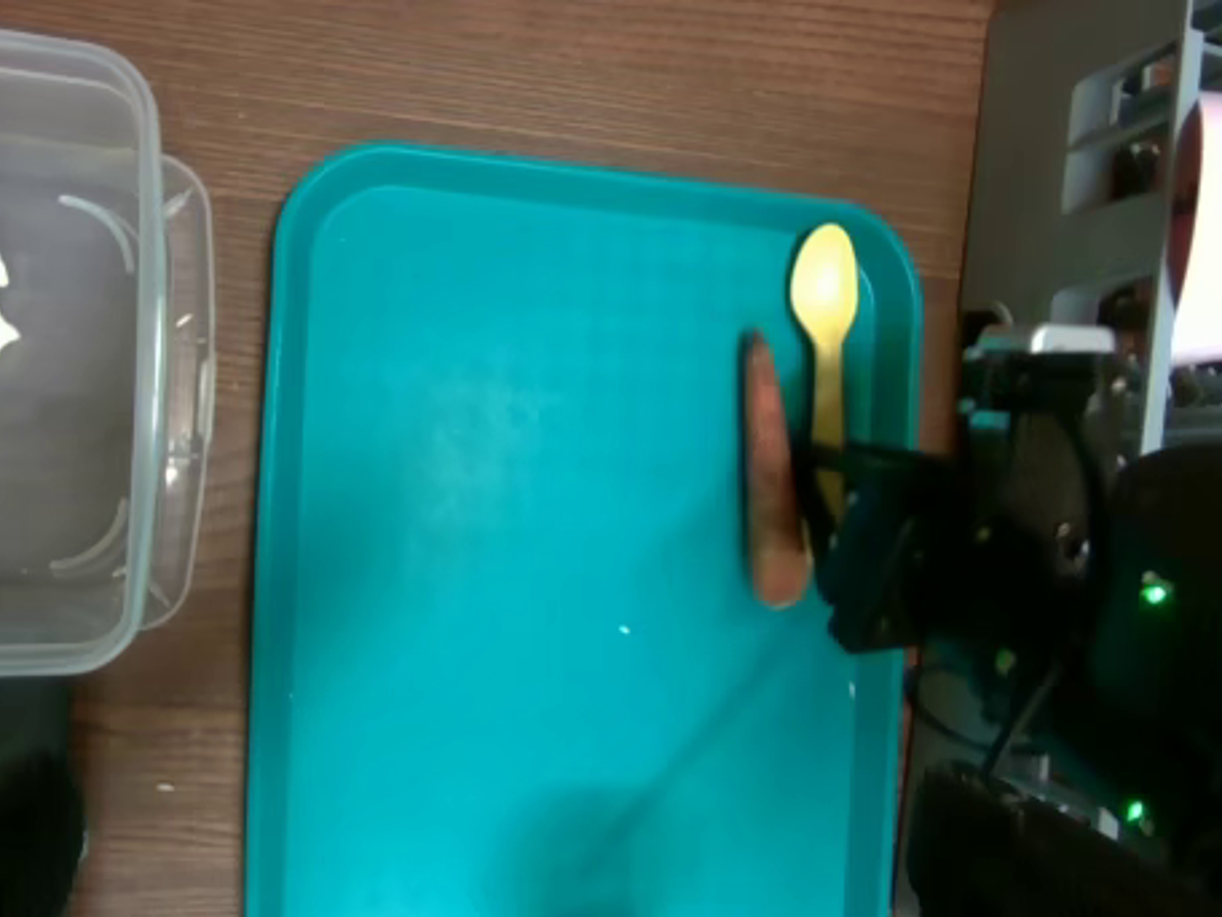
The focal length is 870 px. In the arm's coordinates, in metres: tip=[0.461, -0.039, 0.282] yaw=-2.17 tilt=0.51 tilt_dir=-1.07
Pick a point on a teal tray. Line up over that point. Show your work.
Teal tray: at (577, 746)
Where the gripper would land: (328, 559)
Offset right in the picture ≈ 0.112 m
Offset up in the picture ≈ -0.087 m
Picture right, in the arm's axes = (cos(yaw), sin(yaw)) = (cos(-2.17), sin(-2.17)) = (-0.564, -0.826)
Picture up, in the arm's axes = (-sin(yaw), cos(yaw)) = (0.826, -0.564)
Move = offset right × picture right + offset up × picture up = 0.112 × (-0.564, -0.826) + (-0.087) × (0.826, -0.564) = (-0.135, -0.043) m
New position = tip + move = (0.461, -0.039) + (-0.135, -0.043) = (0.326, -0.082) m
Distance to move = √((-0.135)² + (-0.043)²) = 0.142 m
Lined up before the move (within 0.02 m)? 0.142 ≥ 0.02, so no
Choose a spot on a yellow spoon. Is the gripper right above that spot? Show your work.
Yellow spoon: at (826, 266)
Where the gripper would land: (328, 559)
Offset right in the picture ≈ 0.226 m
Offset up in the picture ≈ 0.135 m
Picture right, in the arm's axes = (cos(yaw), sin(yaw)) = (cos(-2.17), sin(-2.17)) = (-0.564, -0.826)
Picture up, in the arm's axes = (-sin(yaw), cos(yaw)) = (0.826, -0.564)
Move = offset right × picture right + offset up × picture up = 0.226 × (-0.564, -0.826) + 0.135 × (0.826, -0.564) = (-0.016, -0.263) m
New position = tip + move = (0.461, -0.039) + (-0.016, -0.263) = (0.445, -0.302) m
Distance to move = √((-0.016)² + (-0.263)²) = 0.263 m
Lined up (within 0.02 m)? 0.263 ≥ 0.02, so no
